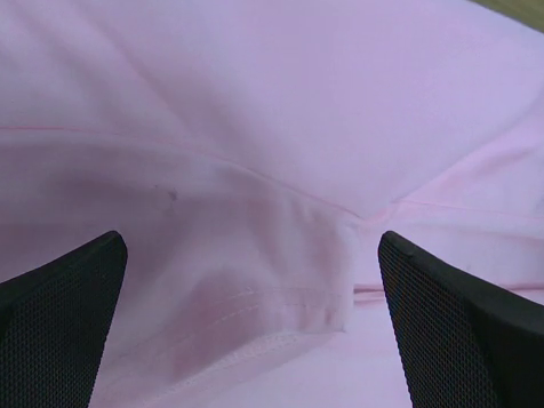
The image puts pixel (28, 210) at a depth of 14.8 cm.
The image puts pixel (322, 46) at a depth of 18.7 cm.
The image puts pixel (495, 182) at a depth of 25.5 cm.
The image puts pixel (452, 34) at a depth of 21.7 cm.
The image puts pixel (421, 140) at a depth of 22.3 cm.
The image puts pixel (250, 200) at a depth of 18.5 cm.
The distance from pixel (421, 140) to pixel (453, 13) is 6.3 cm.
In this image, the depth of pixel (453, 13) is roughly 21.4 cm.
